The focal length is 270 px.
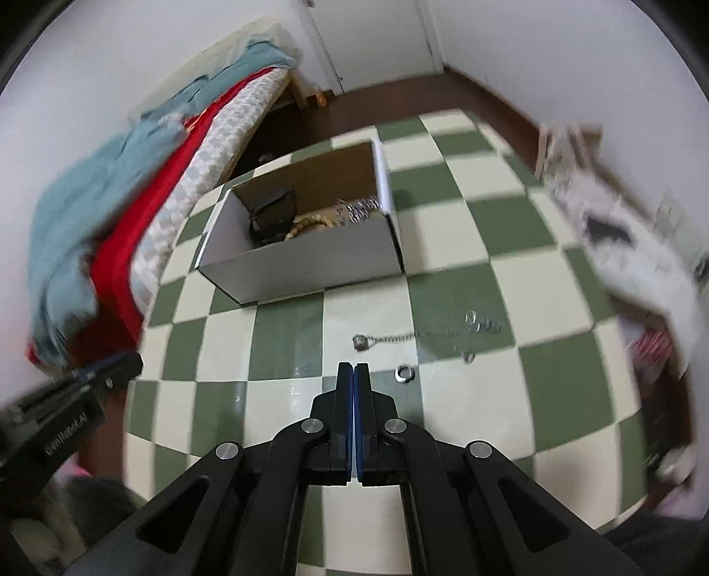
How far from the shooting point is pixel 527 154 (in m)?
0.879

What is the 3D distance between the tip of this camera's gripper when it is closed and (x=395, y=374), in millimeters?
74

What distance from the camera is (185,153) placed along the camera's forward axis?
0.625 meters

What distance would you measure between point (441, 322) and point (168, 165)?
0.860 meters

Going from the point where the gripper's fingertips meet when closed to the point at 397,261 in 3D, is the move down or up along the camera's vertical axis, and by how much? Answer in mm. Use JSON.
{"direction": "up", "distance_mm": 69}

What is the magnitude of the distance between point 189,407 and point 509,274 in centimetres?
33.5

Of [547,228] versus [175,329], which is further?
[175,329]

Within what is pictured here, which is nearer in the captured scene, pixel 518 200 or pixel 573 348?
pixel 573 348

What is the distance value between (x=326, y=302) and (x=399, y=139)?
10.77 inches

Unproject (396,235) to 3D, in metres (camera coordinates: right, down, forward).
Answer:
(0.032, -0.048, 0.196)

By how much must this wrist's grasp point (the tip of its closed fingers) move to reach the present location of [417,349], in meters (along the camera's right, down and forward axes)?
(0.047, 0.000, 0.070)

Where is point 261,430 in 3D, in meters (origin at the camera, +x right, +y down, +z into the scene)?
(-0.078, 0.110, 0.203)

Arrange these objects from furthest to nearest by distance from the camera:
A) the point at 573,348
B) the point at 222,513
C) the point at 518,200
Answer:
the point at 518,200 → the point at 573,348 → the point at 222,513

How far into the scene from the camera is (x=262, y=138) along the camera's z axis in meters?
1.712

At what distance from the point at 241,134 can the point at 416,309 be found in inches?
35.02

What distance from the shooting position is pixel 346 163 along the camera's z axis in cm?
26.1

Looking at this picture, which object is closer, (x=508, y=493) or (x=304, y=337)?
(x=508, y=493)

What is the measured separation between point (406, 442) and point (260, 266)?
19.3 cm

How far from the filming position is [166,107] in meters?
1.435

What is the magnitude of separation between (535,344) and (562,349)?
0.024 m

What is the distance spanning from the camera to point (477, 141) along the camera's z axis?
30.0 cm

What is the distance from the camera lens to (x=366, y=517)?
0.147 meters

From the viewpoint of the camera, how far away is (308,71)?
155.7 centimetres

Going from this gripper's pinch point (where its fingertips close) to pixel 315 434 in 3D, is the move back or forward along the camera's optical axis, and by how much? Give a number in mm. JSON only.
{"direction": "back", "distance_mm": 58}

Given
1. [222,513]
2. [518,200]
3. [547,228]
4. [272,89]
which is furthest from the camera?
[272,89]

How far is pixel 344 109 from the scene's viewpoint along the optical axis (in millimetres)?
1551

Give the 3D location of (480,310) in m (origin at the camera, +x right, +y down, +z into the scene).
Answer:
(0.099, 0.008, 0.197)
